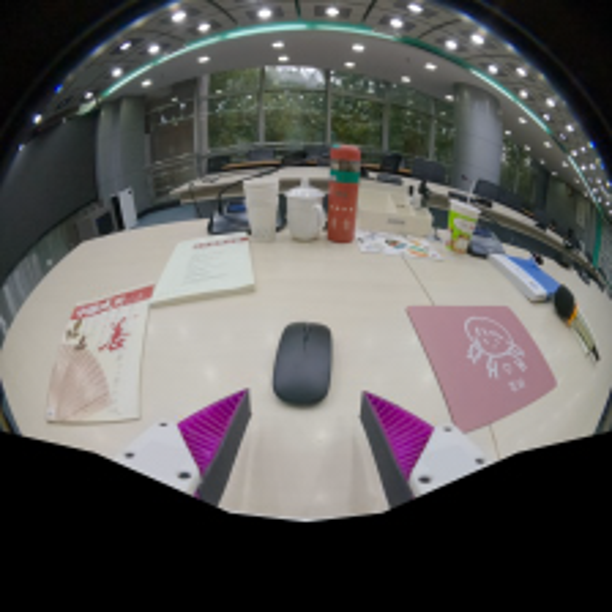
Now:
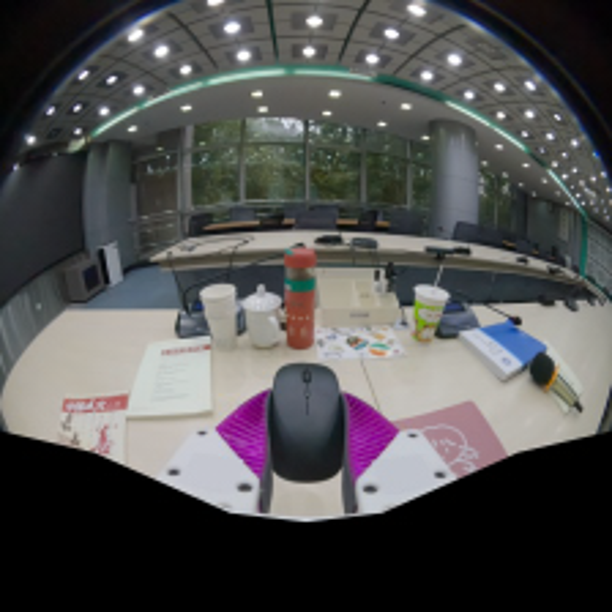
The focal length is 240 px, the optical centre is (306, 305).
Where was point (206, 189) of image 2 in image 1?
[221, 136]
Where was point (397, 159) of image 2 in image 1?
[420, 115]
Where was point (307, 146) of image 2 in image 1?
[329, 93]
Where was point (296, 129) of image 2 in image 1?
[315, 80]
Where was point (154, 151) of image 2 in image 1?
[169, 102]
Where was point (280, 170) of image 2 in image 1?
[298, 118]
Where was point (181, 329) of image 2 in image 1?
[214, 226]
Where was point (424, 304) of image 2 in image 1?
[459, 214]
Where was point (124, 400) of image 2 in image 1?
[148, 291]
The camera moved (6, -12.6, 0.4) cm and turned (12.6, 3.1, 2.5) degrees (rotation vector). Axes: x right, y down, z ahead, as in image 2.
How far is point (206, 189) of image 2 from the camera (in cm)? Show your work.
In image 1: (221, 136)
Lens distortion: too large to triangulate
Depth by eye ≈ 437.6 cm
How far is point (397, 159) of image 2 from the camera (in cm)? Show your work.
In image 1: (420, 115)
Lens distortion: too large to triangulate
Depth by eye ≈ 459.8 cm
